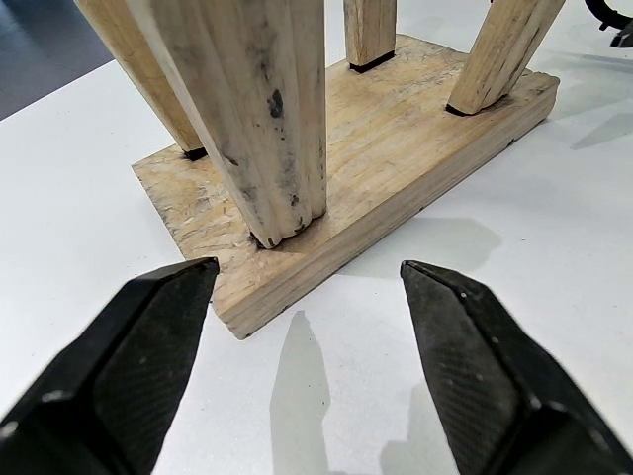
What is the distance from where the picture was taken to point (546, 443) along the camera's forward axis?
4.83 inches

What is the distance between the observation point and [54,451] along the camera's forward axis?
11.4cm
